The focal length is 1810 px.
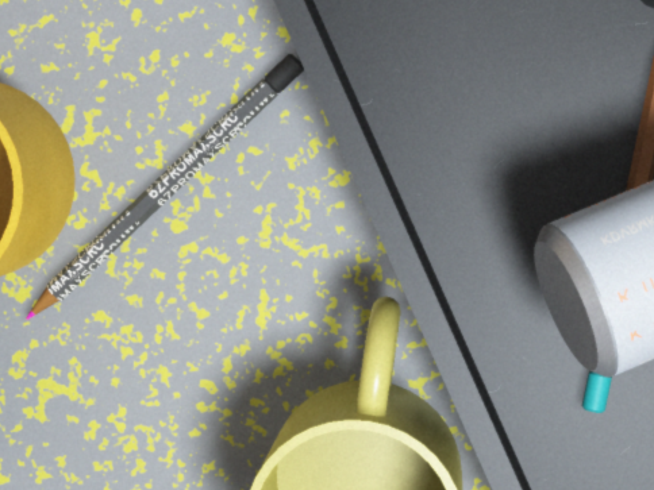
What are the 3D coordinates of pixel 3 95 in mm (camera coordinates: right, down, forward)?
(-113, -52, 633)

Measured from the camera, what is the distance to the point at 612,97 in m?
0.66

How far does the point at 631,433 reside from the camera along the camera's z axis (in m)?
0.67

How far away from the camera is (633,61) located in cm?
65.5

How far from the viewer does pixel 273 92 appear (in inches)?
26.01

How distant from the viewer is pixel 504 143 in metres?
0.66

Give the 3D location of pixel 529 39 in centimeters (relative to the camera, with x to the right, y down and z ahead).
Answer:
(7.3, -7.5, 65.7)

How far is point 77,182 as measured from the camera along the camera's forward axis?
67.5cm

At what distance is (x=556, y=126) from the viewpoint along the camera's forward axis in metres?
0.66

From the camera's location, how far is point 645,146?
649 millimetres

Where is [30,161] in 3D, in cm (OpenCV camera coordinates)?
(-9.9, -2.8, 60.6)

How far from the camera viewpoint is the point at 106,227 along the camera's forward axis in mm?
675
